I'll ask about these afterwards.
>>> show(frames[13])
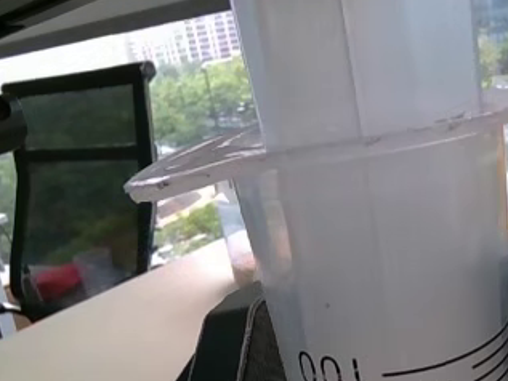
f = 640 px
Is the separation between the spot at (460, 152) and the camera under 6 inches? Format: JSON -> {"value": true}
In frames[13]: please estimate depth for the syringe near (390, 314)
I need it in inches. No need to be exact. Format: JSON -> {"value_in": 3}
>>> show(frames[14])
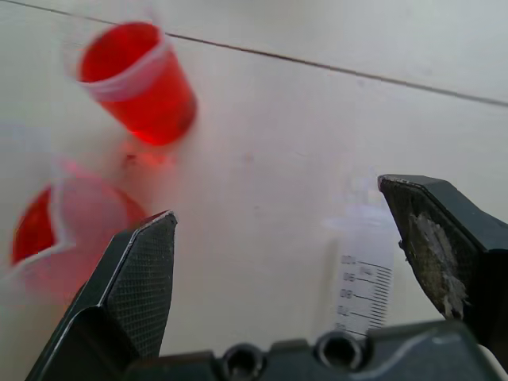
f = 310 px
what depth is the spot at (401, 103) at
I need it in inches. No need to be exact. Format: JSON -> {"value_in": 9}
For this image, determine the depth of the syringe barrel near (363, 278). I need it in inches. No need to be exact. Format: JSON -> {"value_in": 7}
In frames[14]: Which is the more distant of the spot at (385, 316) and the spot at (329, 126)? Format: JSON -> {"value": "spot at (329, 126)"}
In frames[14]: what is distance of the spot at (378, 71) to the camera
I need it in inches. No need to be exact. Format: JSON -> {"value_in": 9}
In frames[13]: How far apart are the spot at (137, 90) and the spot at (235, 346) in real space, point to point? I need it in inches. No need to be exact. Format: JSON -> {"value_in": 38}
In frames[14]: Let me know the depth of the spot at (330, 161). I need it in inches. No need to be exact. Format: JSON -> {"value_in": 8}
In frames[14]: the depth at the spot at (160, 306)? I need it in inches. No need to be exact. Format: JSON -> {"value_in": 3}
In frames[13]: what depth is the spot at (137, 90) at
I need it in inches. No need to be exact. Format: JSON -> {"value_in": 40}
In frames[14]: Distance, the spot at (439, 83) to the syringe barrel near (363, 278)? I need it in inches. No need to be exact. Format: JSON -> {"value_in": 6}
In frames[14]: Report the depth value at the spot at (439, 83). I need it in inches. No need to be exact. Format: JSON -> {"value_in": 9}
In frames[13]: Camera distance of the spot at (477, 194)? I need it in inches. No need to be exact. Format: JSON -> {"value_in": 3}
